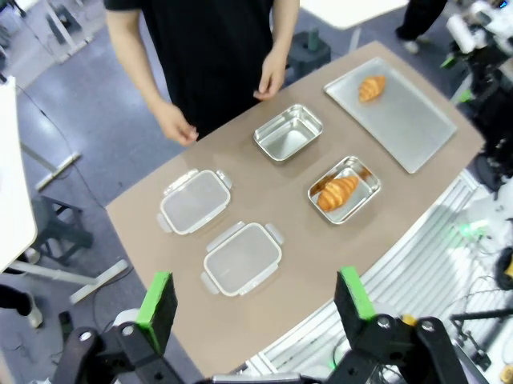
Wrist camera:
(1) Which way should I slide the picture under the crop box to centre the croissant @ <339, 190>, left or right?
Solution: left
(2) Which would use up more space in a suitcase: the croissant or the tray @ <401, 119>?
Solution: the tray
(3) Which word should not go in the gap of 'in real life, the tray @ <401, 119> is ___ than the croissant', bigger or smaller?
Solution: smaller
